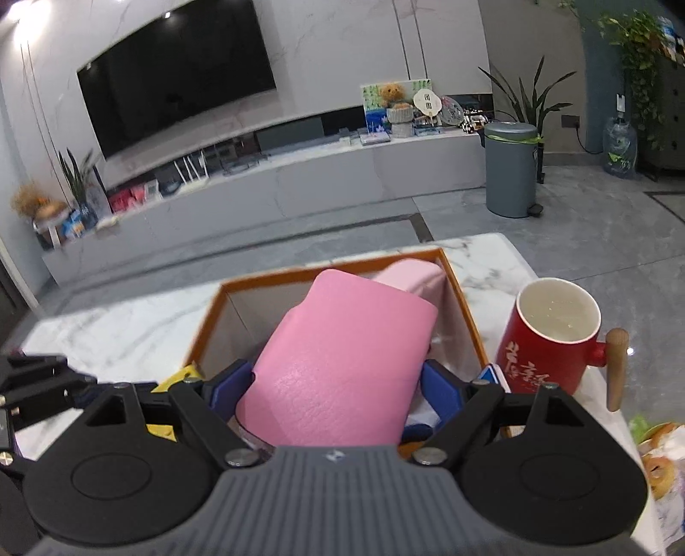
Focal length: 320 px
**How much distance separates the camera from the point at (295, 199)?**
Approximately 1.63 m

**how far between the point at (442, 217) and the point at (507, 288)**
Approximately 1.09 m

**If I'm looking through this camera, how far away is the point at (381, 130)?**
Approximately 1.62 m

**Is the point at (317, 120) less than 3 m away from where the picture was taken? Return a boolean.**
True

